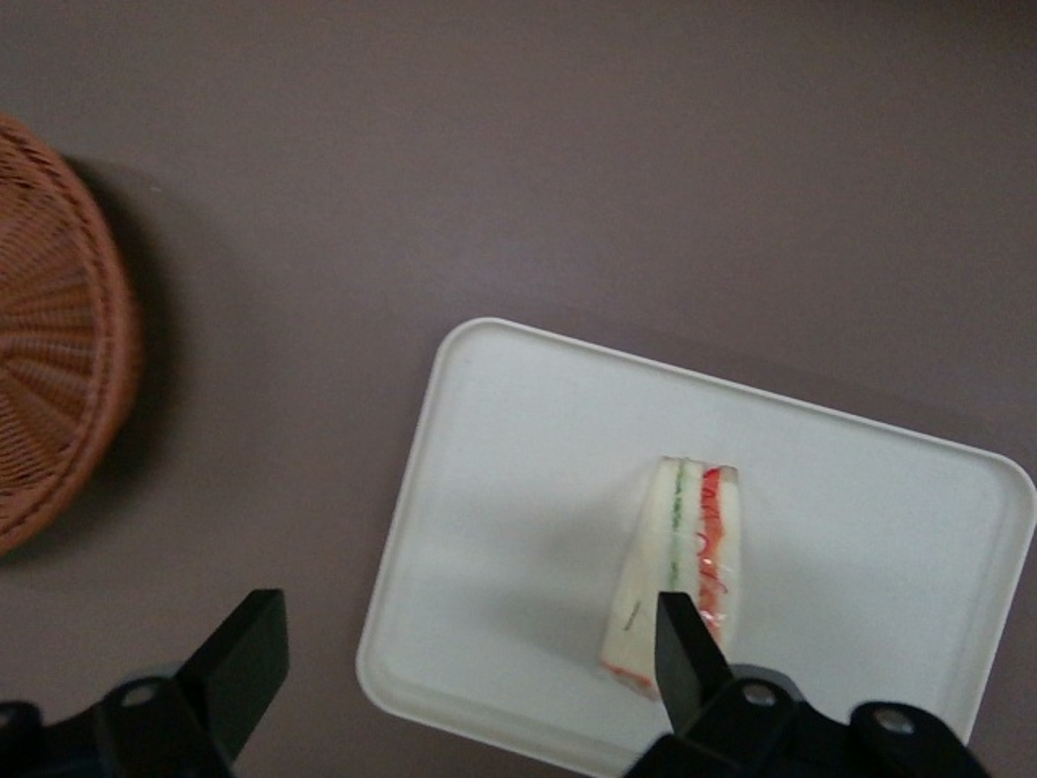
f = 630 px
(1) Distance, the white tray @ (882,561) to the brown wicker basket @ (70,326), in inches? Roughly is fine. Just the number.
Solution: 21
